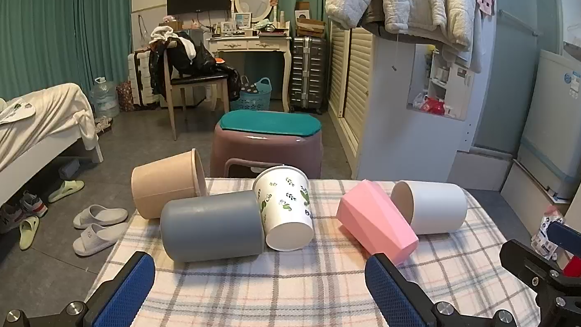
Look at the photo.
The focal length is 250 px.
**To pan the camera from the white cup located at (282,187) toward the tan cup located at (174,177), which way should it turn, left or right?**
Left

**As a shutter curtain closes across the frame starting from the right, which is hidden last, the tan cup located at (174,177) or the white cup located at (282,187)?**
The tan cup

